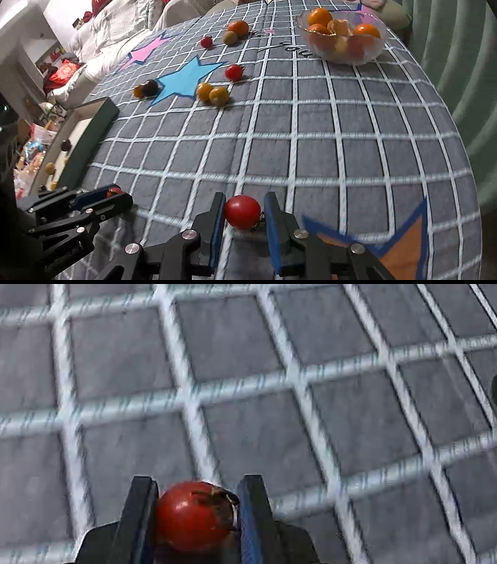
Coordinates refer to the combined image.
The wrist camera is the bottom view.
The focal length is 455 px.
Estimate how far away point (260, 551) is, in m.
0.08
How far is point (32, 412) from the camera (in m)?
0.14
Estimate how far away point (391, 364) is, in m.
0.16
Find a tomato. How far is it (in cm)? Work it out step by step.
Location: (193, 516)
Opposite edges: (197, 480), (197, 553)
Span in the image = 553 - 480 = 73 px
Physical span ≈ 1.8 cm
Distance = focal length × physical span / span in the image = 455 × 1.8 / 73 = 11.2 cm
